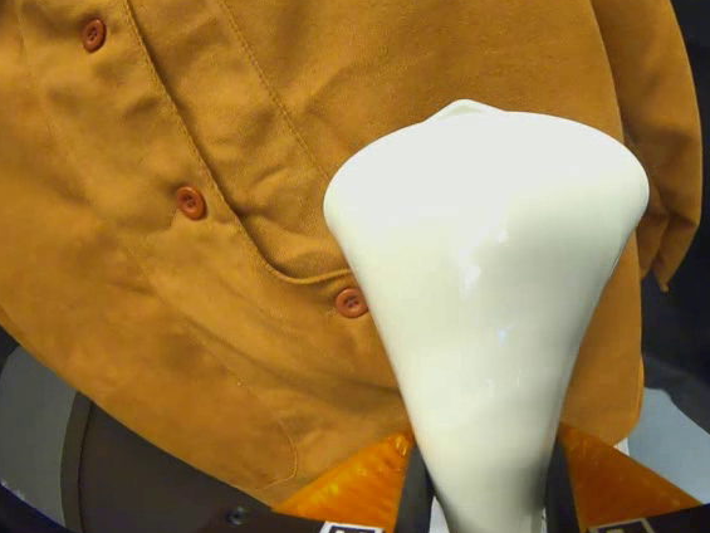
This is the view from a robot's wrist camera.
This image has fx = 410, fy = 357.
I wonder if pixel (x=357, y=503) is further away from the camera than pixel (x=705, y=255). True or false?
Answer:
False
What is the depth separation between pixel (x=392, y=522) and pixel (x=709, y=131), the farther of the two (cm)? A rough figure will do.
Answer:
~29 centimeters
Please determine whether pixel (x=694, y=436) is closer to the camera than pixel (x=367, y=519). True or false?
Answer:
False
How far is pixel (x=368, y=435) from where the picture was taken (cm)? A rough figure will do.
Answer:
~18 centimeters
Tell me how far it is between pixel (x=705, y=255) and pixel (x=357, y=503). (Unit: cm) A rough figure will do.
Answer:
~68 centimeters
